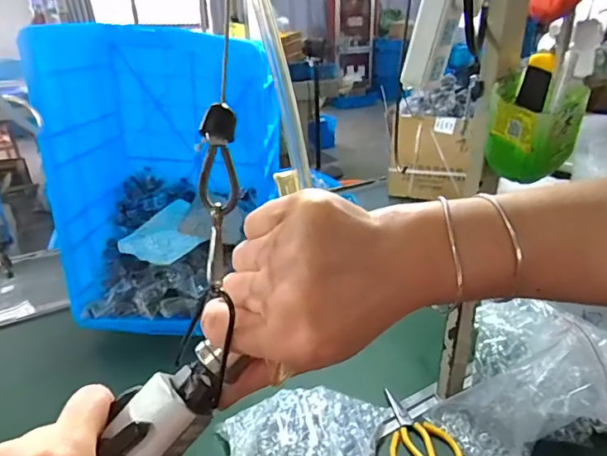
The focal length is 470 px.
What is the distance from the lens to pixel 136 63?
3.466 ft

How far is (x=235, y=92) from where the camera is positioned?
40.70 inches

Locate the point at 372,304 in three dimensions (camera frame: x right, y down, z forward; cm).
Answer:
(3.2, 3.6, 21.6)

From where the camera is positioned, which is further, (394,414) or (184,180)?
(184,180)

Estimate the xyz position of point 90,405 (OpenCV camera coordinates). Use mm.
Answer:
(-95, 80, 218)

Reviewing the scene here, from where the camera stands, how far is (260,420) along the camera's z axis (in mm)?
664

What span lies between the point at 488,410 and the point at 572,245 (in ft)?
1.802

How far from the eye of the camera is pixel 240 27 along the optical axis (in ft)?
3.547

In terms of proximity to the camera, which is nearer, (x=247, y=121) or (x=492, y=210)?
(x=492, y=210)

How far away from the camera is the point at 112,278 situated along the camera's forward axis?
97.1 centimetres

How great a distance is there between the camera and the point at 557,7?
1.345 m

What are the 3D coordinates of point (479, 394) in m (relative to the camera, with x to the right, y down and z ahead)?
(0.274, 0.259, 0.703)

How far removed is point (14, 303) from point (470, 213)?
1133mm

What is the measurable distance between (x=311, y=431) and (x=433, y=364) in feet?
0.932

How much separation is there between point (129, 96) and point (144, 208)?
0.800 feet

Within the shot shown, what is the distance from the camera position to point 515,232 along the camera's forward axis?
23.2 cm

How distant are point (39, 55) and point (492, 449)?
957mm

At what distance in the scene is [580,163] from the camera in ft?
4.773

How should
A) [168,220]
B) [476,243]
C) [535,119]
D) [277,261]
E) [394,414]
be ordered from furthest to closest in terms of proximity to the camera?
[168,220], [394,414], [535,119], [476,243], [277,261]

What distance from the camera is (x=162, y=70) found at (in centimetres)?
107.1

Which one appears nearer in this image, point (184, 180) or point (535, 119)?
point (535, 119)

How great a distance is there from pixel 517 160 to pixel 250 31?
0.745 m

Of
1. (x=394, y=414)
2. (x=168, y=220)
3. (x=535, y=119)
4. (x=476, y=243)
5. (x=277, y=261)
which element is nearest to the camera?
(x=277, y=261)
